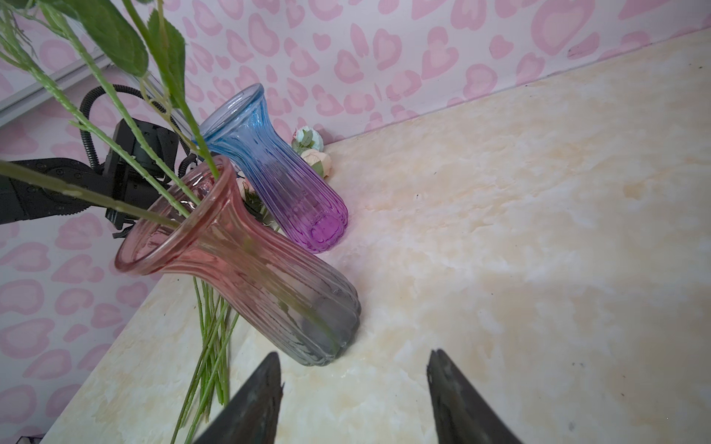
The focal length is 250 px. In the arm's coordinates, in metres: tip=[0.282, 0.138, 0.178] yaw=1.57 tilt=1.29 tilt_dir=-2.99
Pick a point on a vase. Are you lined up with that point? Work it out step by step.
Vase: at (307, 208)
Spot straight below the gripper: (453, 431)
Gap right in the image ≈ -0.126 m
Gap up in the image ≈ 0.238 m
Image right, in the arm's axes = (cos(yaw), sin(yaw)) = (cos(1.57), sin(1.57)) = (0.001, 1.000)
Image up, in the arm's axes = (-sin(yaw), cos(yaw)) = (-1.000, 0.001)
Move = gap right · image right + gap up · image up = -0.126 · (0.001, 1.000) + 0.238 · (-1.000, 0.001) = (-0.238, -0.126) m
New position = tip + move = (0.282, 0.138) + (-0.238, -0.126) = (0.044, 0.012) m
Distance to move = √((-0.238)² + (-0.126)²) = 0.269 m
Lined up (within 0.02 m)? 0.269 ≥ 0.02, so no
